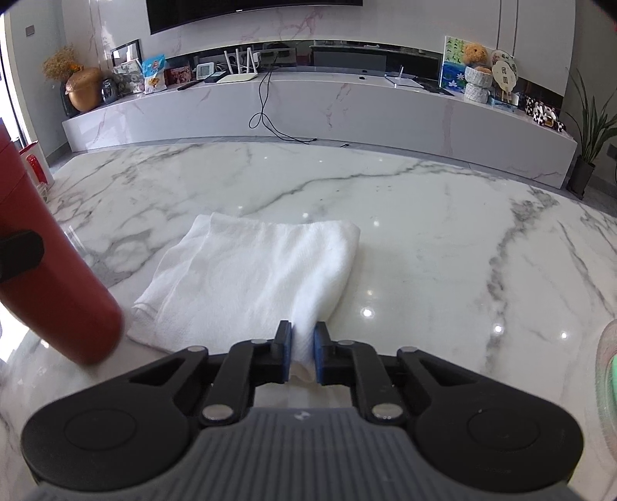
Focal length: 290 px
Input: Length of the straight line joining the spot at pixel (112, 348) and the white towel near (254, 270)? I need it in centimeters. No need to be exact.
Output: 12
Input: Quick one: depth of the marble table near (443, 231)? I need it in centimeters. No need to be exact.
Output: 25
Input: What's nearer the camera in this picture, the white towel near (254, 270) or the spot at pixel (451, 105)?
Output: white towel near (254, 270)
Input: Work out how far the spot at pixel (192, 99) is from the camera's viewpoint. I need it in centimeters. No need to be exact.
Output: 130
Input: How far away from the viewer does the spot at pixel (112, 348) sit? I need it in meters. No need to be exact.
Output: 0.17
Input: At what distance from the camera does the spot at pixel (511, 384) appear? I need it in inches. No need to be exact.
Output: 6
